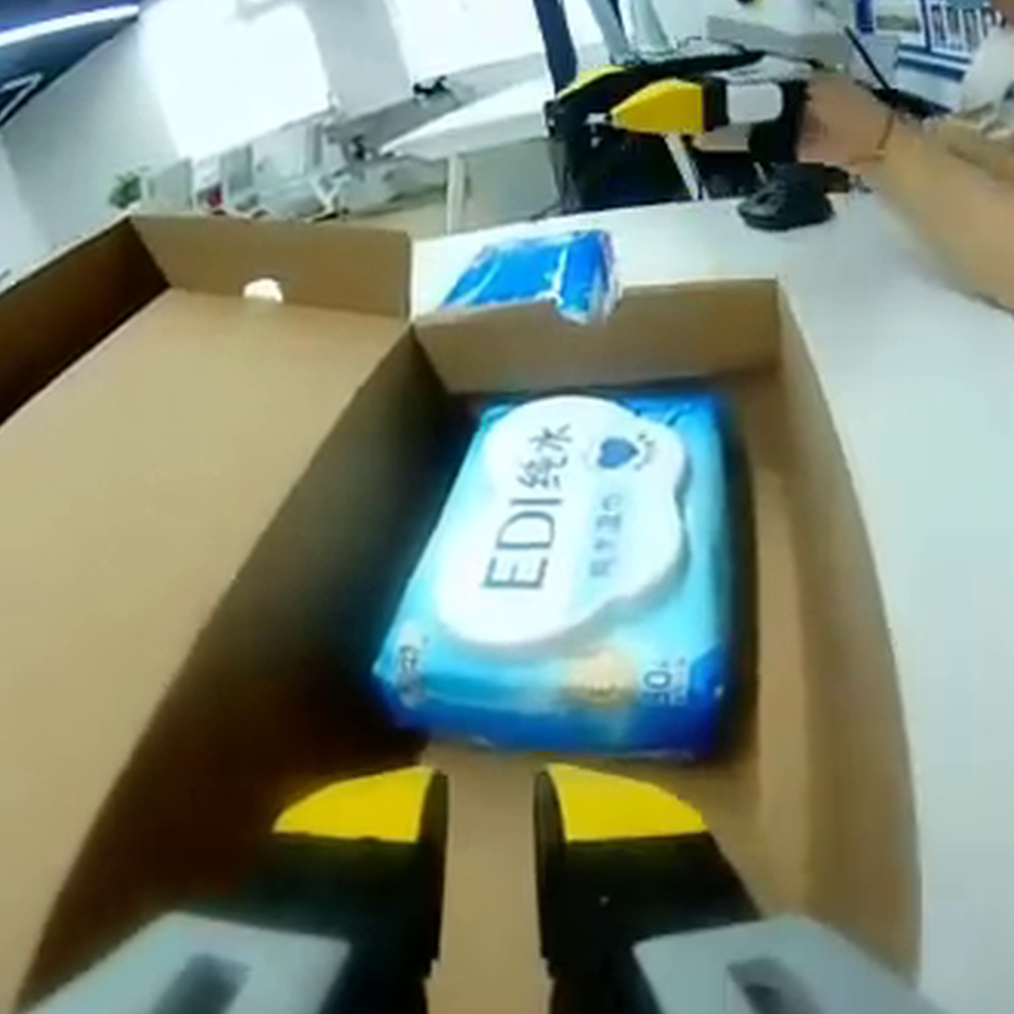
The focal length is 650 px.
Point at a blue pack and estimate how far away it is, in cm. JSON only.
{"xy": [565, 617], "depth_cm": 17.0}
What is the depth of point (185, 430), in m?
0.21
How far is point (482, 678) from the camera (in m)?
0.17
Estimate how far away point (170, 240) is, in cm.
27.2
